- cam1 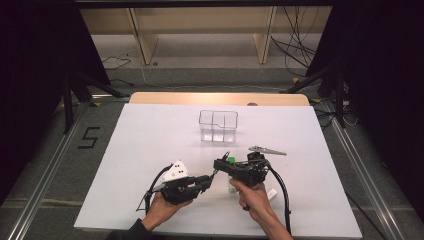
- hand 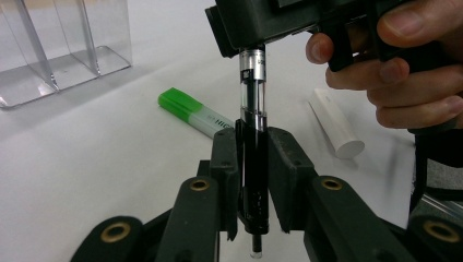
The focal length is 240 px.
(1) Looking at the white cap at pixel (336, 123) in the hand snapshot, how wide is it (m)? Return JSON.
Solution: {"value_m": 0.025}
